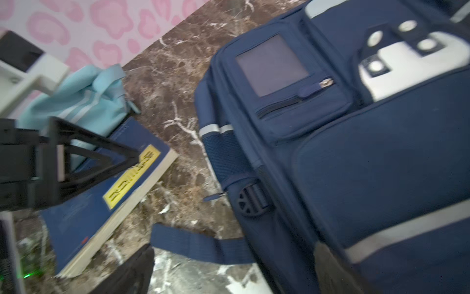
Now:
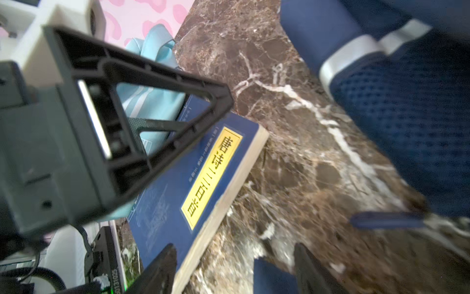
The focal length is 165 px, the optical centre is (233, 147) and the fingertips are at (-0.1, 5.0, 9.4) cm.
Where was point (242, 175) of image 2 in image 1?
[155, 177]
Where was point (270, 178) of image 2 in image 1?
[173, 180]
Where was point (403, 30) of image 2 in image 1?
[228, 125]
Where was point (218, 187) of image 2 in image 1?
[137, 182]
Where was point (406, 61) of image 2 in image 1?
[225, 137]
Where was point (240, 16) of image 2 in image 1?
[178, 78]
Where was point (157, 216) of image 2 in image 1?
[77, 204]
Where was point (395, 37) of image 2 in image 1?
[226, 127]
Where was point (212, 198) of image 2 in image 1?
[131, 189]
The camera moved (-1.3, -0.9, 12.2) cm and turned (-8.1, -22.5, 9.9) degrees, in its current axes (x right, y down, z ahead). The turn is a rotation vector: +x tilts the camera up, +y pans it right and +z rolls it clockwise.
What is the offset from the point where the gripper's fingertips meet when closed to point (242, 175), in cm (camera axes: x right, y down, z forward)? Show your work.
In image 1: (155, 177)
Lens distortion: small, but non-square pixels can throw off triangulation
Estimated depth ≈ 14.5 cm
Right of the camera = (x − centre x) × depth / focal length = (242 − 233) × 14.5 / 165 = 0.8 cm
Down from the camera = (y − centre y) × depth / focal length = (175 − 147) × 14.5 / 165 = 2.5 cm
From the fingertips = (right, down, depth) − fingertips = (0.8, 2.5, 14.5) − (-0.1, 5.0, 9.4) = (0.9, -2.5, 5.1) cm
Between the fingers? no
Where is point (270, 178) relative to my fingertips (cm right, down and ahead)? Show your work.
In image 1: (173, 180)
Lens distortion: small
Corrected for the turn = (173, 180) rotated by (8.1, 22.5, -9.9) degrees = (245, 159)
Disparity in x = 245 − 270 = -25 px
Pixels from centre = 245 − 233 = 12 px
Depth = (focal length × move right − pixels from centre × move ahead) / disparity = (165 × (-1.3) − 12 × 12.2) / (-25) = (-214.5 − 146.4) / (-25) = -360.9 / (-25) = 14.4 cm
Right of the camera ≈ 3.3 cm
Down from the camera ≈ 2.5 cm
From the fingertips = (right, down, depth) − fingertips = (3.3, 2.5, 14.4) − (-0.1, 5.0, 9.4) = (3.4, -2.5, 5.0) cm
Between the fingers? no
